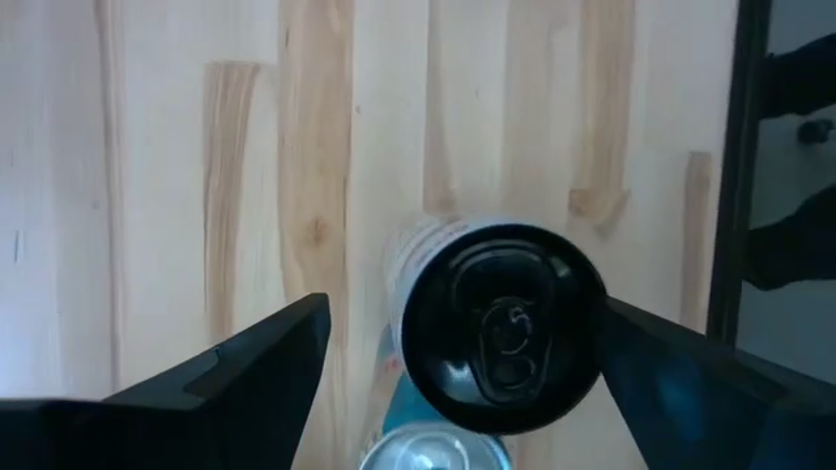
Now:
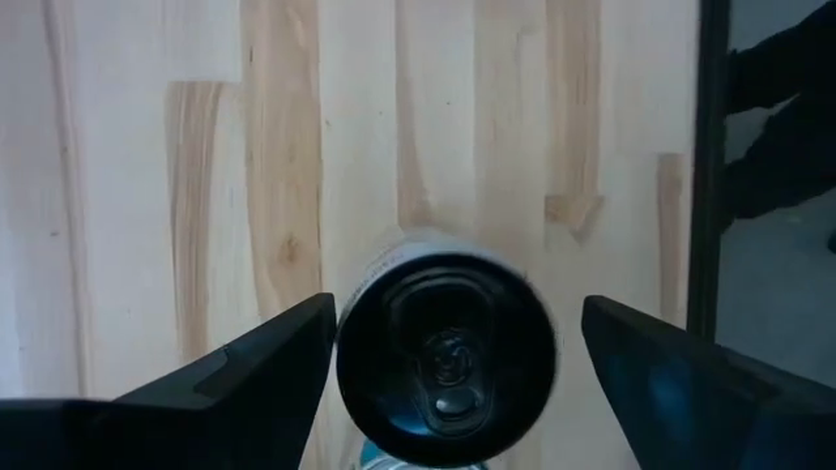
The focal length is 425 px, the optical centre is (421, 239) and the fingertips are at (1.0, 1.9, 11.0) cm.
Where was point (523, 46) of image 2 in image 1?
[555, 41]
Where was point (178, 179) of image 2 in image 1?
[212, 160]
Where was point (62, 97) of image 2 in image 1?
[108, 75]
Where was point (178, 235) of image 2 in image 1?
[209, 216]
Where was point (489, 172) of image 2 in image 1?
[514, 164]
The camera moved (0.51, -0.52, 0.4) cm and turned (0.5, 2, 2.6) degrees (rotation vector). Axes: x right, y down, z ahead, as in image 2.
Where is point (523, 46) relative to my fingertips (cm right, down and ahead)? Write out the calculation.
Same point in image 1: (555, 41)
Lens distortion: small
Corrected for the turn = (555, 41) rotated by (-0.5, -2, -2.6) degrees = (529, 42)
Disparity in x = 529 - 523 = 6 px, too small to triangulate
Estimated depth ≈ 25.1 cm
Right of the camera = (x - centre x) × depth / focal length = (523 - 421) × 25.1 / 425 = 6.0 cm
Down from the camera = (y - centre y) × depth / focal length = (46 - 239) × 25.1 / 425 = -11.4 cm
Offset = (right, down, depth) - fingertips = (6.0, -11.4, 25.1) - (1.0, 1.9, 11.0) = (5.0, -13.3, 14.1) cm
Between the fingers? no
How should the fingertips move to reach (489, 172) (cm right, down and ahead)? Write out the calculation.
Same point in image 1: (514, 164)
Lens distortion: small
Corrected for the turn = (514, 164) rotated by (-0.5, -2, -2.6) degrees = (495, 165)
Disparity in y = 165 - 172 = -7 px, too small to triangulate
Estimated depth ≈ 25.7 cm
Right of the camera = (x - centre x) × depth / focal length = (489 - 421) × 25.7 / 425 = 4.1 cm
Down from the camera = (y - centre y) × depth / focal length = (172 - 239) × 25.7 / 425 = -4.1 cm
Offset = (right, down, depth) - fingertips = (4.1, -4.1, 25.7) - (1.0, 1.9, 11.0) = (3.1, -6.0, 14.7) cm
Between the fingers? no
